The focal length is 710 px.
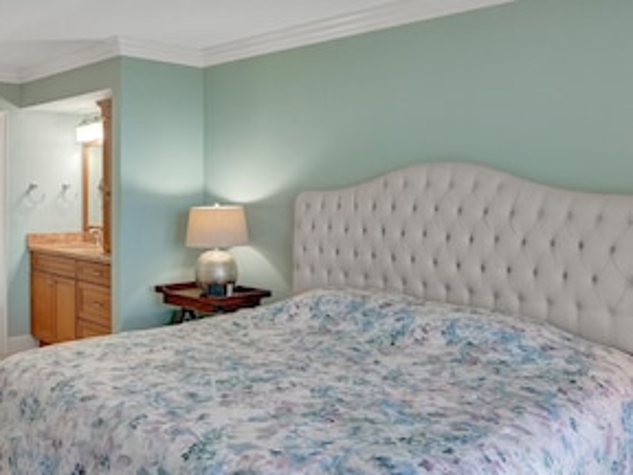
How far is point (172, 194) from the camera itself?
4809 mm

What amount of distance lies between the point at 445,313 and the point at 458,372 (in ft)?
1.78

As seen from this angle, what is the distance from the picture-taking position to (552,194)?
3.41 metres

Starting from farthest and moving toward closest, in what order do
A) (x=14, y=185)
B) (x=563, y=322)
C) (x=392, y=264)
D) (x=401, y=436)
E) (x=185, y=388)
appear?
(x=14, y=185)
(x=392, y=264)
(x=563, y=322)
(x=185, y=388)
(x=401, y=436)

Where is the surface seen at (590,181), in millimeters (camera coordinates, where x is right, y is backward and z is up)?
(1179, -3384, 251)

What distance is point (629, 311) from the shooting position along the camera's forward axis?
3.18 metres

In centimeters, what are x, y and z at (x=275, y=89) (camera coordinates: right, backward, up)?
(-27, -456, 95)

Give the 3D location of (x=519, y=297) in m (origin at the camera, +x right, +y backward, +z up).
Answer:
(0.91, -3.47, -0.27)

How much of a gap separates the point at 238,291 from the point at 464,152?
67.7 inches

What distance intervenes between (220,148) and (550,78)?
224 cm

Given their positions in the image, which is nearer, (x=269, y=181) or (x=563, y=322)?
(x=563, y=322)

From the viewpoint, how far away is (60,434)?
89.9 inches

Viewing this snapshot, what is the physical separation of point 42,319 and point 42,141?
1.51 metres

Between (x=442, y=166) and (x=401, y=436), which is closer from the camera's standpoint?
(x=401, y=436)

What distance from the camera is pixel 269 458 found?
6.26 feet

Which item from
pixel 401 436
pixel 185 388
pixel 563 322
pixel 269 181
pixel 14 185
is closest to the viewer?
pixel 401 436

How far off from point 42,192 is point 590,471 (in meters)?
4.76

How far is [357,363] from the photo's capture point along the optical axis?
118 inches

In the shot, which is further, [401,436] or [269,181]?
[269,181]

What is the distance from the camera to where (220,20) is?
4060 millimetres

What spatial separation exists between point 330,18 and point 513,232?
160 cm

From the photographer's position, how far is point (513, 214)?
3.52 meters

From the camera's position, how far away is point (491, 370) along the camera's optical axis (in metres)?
2.93
